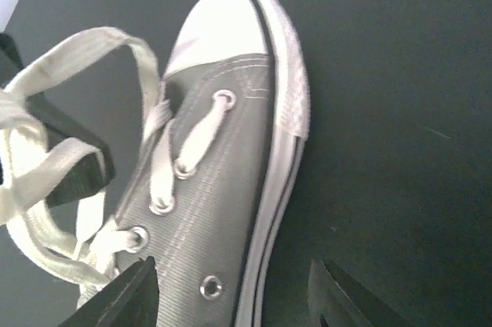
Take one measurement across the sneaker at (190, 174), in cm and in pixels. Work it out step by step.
Actual size ≈ 11.0 cm
Edges: (3, 174), (295, 174)
Size in pixels = 295 - 3 = 292 px
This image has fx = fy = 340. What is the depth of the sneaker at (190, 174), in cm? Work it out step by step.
Distance = focal length × actual size / size in pixels = 340 × 11.0 / 292 = 12.8 cm
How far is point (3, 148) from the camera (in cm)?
10.2
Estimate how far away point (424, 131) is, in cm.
13.4
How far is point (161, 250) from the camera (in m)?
0.12
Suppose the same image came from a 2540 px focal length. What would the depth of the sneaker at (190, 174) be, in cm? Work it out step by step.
Distance = focal length × actual size / size in pixels = 2540 × 11.0 / 292 = 95.7 cm
